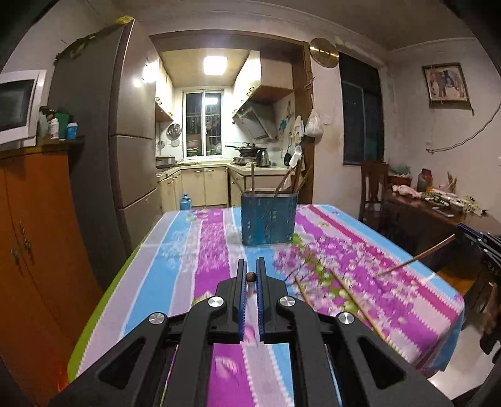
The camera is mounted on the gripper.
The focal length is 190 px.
**I'm curious how wide the blue perforated holder is.**
Approx. 0.145 metres

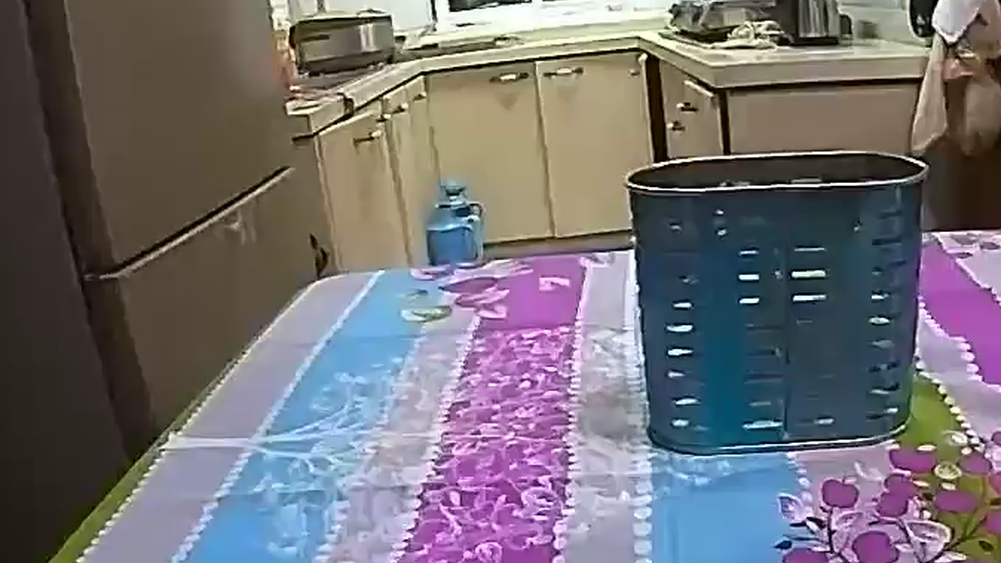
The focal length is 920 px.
**I'm curious how wide the blue perforated utensil holder is.**
Approx. 0.146 metres

